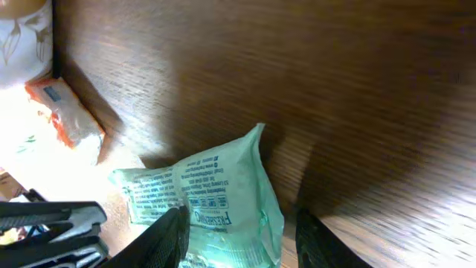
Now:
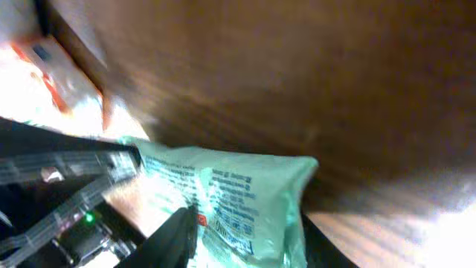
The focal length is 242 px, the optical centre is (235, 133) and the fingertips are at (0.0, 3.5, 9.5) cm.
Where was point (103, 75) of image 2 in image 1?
[107, 115]
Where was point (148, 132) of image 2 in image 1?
[145, 164]
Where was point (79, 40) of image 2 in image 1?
[89, 84]
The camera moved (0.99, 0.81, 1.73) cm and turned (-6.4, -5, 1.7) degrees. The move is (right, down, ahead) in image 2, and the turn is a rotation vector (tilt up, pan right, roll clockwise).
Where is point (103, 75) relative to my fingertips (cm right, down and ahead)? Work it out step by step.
Match in image 1: (107, 115)
Lens distortion: small
With the camera's turn undone = (107, 115) rotated by (6.4, 5, -1.7) degrees = (131, 92)
Disparity in x = 131 - 103 = 28 px
Pixels from centre = 131 - 235 = -104 px
Depth = (focal length × move right - pixels from centre × move ahead) / disparity = (242 × 0.99 - (-104) × 1.73) / 28 = (239.58 - (-179.92)) / 28 = 419.5 / 28 = 15.0 cm
Right of the camera = (x - centre x) × depth / focal length = (103 - 235) × 15.0 / 242 = -8.2 cm
Down from the camera = (y - centre y) × depth / focal length = (75 - 133) × 15.0 / 242 = -3.6 cm
Offset = (right, down, depth) - fingertips = (-8.2, -3.6, 15.0) - (0.0, 3.5, 9.5) = (-8.2, -7.1, 5.5) cm
Between the fingers? no
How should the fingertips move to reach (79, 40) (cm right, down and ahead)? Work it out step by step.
Match in image 1: (89, 84)
Lens distortion: small
With the camera's turn undone = (89, 84) rotated by (6.4, 5, -1.7) degrees = (111, 62)
Disparity in x = 111 - 79 = 32 px
Pixels from centre = 111 - 235 = -124 px
Depth = (focal length × move right - pixels from centre × move ahead) / disparity = (242 × 0.99 - (-124) × 1.73) / 32 = (239.58 - (-214.52)) / 32 = 454.1 / 32 = 14.2 cm
Right of the camera ≈ -9.3 cm
Down from the camera ≈ -5.5 cm
Offset = (right, down, depth) - fingertips = (-9.3, -5.5, 14.2) - (0.0, 3.5, 9.5) = (-9.3, -9.0, 4.7) cm
Between the fingers? no
